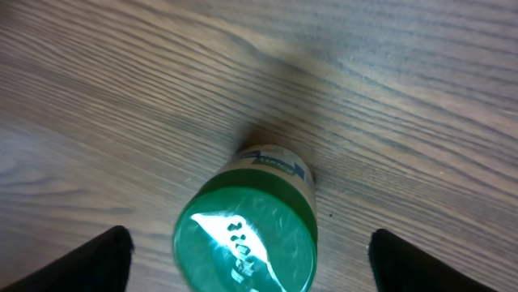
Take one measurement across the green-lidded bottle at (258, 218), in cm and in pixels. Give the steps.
Actual size ≈ 6.0 cm
Opposite edges: (180, 218), (315, 218)
Size in pixels = 315 − 180 = 135 px
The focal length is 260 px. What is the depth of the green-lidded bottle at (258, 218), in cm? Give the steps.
Depth = focal length × actual size / size in pixels = 260 × 6.0 / 135 = 11.6 cm
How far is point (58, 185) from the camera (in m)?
0.233
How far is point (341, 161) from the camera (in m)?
0.183
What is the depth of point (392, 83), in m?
0.166
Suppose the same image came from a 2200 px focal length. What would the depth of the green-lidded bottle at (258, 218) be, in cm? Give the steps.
Depth = focal length × actual size / size in pixels = 2200 × 6.0 / 135 = 97.8 cm
